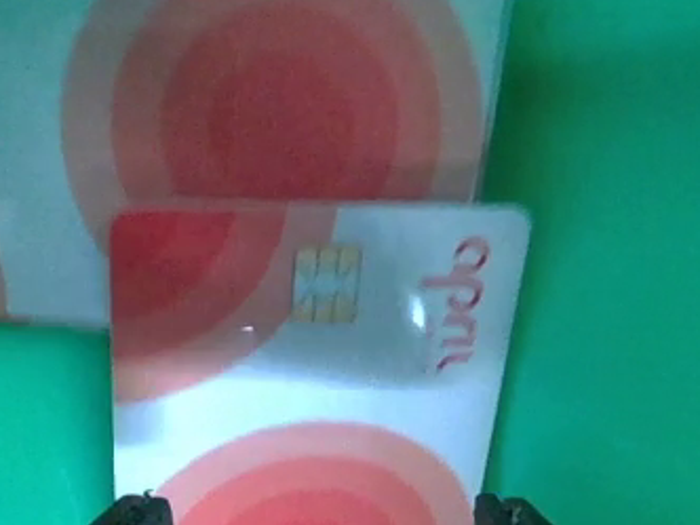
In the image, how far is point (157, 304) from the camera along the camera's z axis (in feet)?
0.345

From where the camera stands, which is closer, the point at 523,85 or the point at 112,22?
the point at 112,22

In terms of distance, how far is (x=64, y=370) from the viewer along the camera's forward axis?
0.389ft

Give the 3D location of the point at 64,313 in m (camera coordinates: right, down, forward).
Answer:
(-0.036, 0.006, 0.103)

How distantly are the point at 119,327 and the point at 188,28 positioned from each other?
3.9 cm

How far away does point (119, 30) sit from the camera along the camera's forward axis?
97mm

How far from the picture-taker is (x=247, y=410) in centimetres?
11.3

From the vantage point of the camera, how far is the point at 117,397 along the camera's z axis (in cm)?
10.8

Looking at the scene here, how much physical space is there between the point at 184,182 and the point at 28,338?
0.115 ft

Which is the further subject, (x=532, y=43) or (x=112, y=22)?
(x=532, y=43)

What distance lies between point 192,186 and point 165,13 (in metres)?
0.021

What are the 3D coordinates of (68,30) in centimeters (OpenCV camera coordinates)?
(-3.3, -2.7, 9.5)

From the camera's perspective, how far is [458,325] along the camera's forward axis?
4.63 inches

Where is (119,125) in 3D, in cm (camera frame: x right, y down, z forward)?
(-2.8, -1.7, 9.9)

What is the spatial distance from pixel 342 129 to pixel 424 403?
42 mm

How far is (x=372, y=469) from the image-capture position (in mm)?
123

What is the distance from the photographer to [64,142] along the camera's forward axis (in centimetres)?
9.8

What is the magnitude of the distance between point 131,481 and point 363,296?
4.1 centimetres

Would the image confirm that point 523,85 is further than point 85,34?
Yes

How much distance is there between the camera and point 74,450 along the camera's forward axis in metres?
0.121

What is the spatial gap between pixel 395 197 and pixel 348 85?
1.6 centimetres
